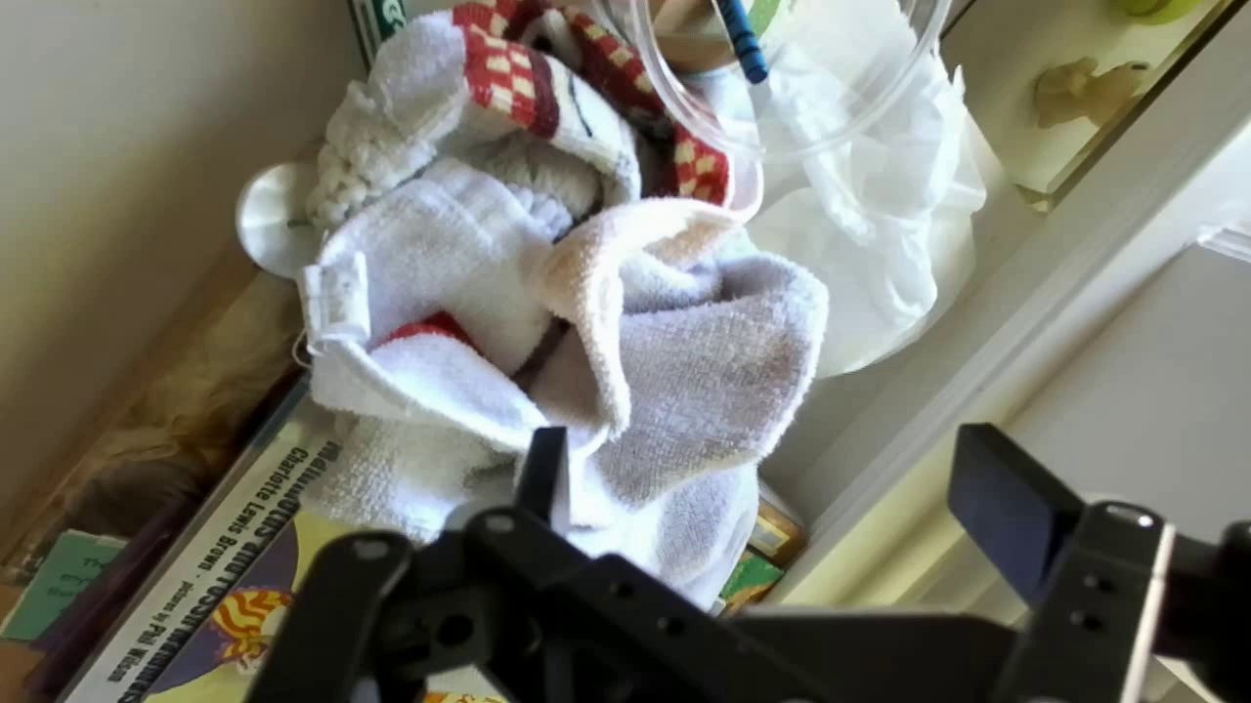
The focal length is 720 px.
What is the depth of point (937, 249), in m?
0.350
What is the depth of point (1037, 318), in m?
0.354
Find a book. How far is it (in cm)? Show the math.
Location: (293, 450)
Opposite edges: (180, 537), (234, 581)
Span in pixels = sqrt((234 - 180)**2 + (581 - 537)**2) = 70 px
Real span ~ 2.5 cm
Distance = focal length * real span / span in pixels = 720 * 2.5 / 70 = 25.7 cm
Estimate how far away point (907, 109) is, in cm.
30.9
